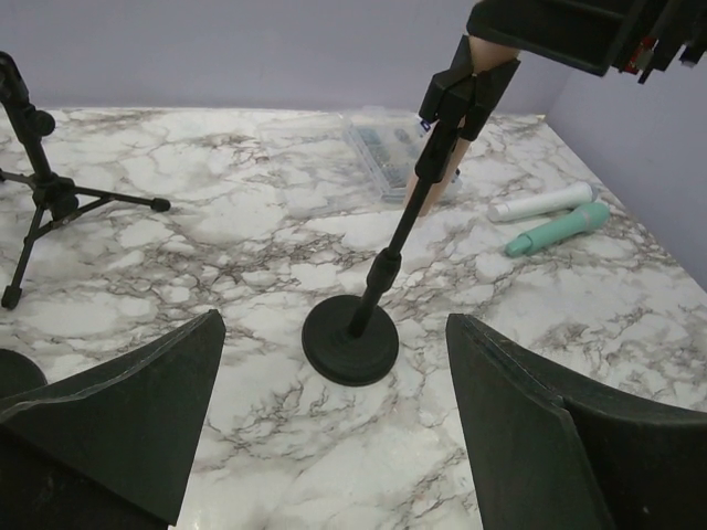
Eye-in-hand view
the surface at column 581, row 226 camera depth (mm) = 696
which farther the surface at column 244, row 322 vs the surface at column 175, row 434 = surface at column 244, row 322
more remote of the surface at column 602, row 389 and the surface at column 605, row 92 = surface at column 605, row 92
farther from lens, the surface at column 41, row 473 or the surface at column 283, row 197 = surface at column 283, row 197
